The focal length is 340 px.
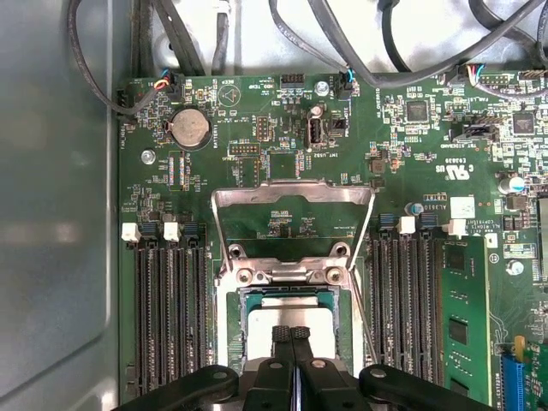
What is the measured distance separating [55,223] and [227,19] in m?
0.148

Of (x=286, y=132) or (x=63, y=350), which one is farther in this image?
(x=286, y=132)

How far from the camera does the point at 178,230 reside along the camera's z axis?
167mm

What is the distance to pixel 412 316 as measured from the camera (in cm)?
17.6

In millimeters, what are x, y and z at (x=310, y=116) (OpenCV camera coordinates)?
(20, -49, 177)

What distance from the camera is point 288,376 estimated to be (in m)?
0.103

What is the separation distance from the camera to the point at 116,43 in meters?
0.183

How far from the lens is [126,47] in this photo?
193 millimetres

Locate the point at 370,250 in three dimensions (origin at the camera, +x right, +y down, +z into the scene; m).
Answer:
(0.052, 0.022, 0.179)

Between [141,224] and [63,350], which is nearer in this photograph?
[63,350]

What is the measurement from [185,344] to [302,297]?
0.218 ft

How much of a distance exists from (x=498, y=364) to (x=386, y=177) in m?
0.115

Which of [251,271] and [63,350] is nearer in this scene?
[63,350]

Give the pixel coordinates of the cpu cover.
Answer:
(291, 190)

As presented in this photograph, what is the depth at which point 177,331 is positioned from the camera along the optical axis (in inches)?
6.98

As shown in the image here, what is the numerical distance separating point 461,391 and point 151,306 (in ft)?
0.517

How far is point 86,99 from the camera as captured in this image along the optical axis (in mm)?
157

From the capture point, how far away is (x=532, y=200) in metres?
0.182
